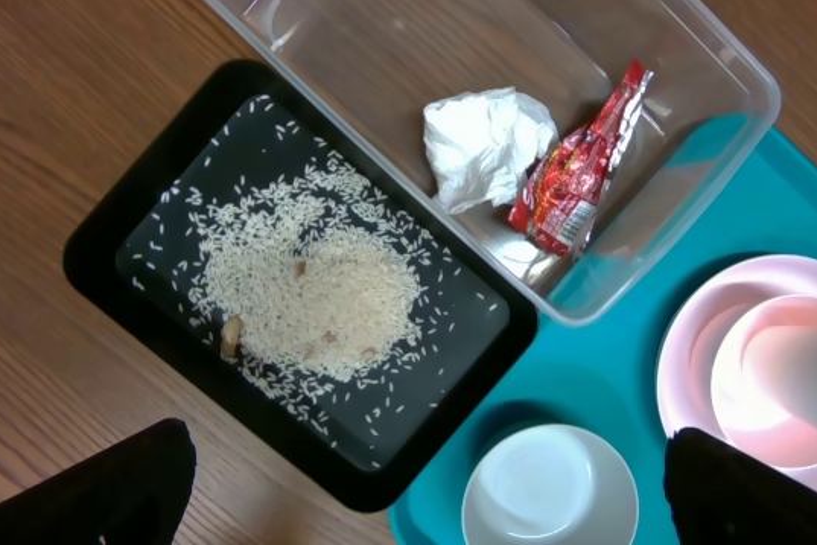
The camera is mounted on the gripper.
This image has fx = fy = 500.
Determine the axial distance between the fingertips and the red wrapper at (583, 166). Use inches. Roughly 9.6 in.
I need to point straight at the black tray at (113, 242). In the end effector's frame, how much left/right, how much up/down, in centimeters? The in-plane displacement from the gripper axis to the black tray at (113, 242) amounts to 22.4 cm left and 6.0 cm down.
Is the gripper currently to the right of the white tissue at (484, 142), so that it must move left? no
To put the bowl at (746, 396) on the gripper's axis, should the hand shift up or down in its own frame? In the end effector's frame, pointing straight at the bowl at (746, 396) requires the gripper to move down.
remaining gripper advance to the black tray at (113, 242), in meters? Still 0.245 m.
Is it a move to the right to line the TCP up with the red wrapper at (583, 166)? yes
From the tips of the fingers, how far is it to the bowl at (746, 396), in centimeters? Roughly 35.9 cm.
